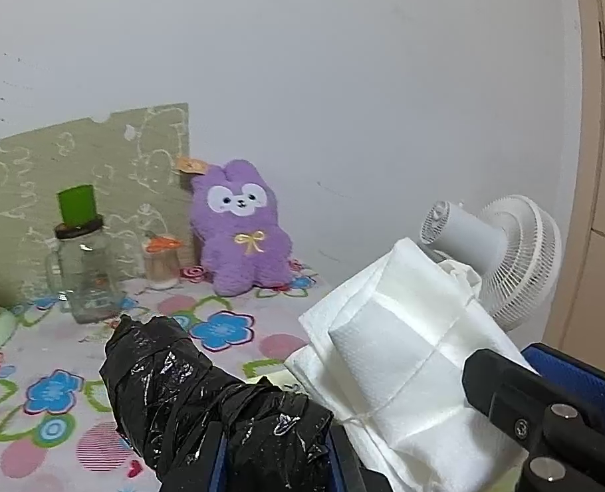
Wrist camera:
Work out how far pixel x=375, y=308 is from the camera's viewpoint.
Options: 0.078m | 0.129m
0.129m

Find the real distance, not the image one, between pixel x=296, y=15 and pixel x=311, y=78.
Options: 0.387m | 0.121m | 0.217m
0.121m

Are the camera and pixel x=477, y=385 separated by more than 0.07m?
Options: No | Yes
Yes

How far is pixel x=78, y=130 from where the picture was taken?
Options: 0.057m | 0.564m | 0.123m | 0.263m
0.564m

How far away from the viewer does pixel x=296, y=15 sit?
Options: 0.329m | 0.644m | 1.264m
0.644m

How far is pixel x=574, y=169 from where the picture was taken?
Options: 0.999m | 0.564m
0.999m

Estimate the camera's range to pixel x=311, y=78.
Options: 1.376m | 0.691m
0.691m

